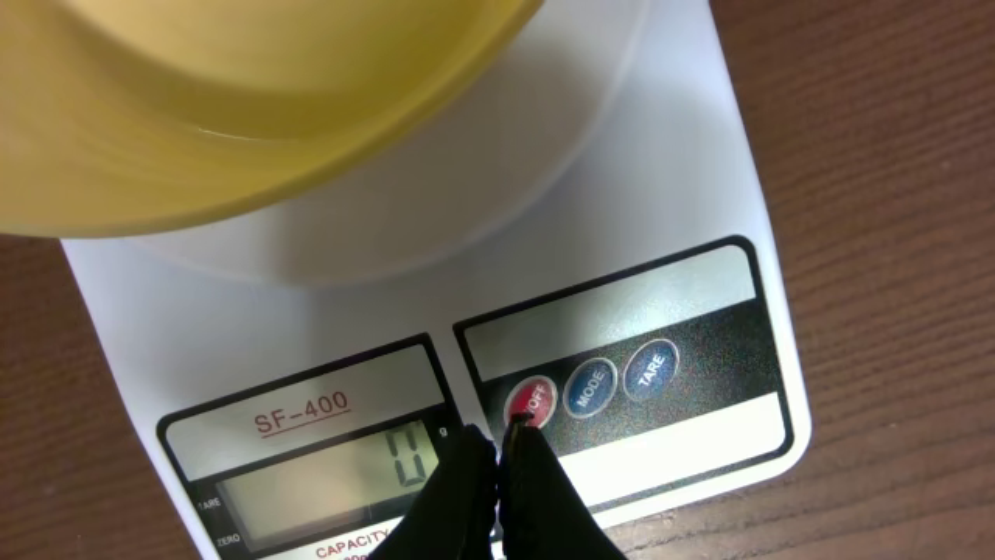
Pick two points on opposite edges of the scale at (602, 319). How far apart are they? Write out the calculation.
Actual size ≈ 15.0 cm
Opposite edges: (148, 452), (766, 214)
Size in pixels = √((766 - 148)² + (452 - 214)²) = 662 px
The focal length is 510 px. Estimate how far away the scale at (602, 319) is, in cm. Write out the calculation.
Depth = focal length · actual size / size in pixels = 510 · 15.0 / 662 = 11.6 cm
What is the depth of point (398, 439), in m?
0.116
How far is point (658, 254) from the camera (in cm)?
10.9
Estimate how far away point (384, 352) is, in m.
0.112
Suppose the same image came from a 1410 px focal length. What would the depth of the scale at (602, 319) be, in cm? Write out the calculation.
Depth = focal length · actual size / size in pixels = 1410 · 15.0 / 662 = 31.9 cm
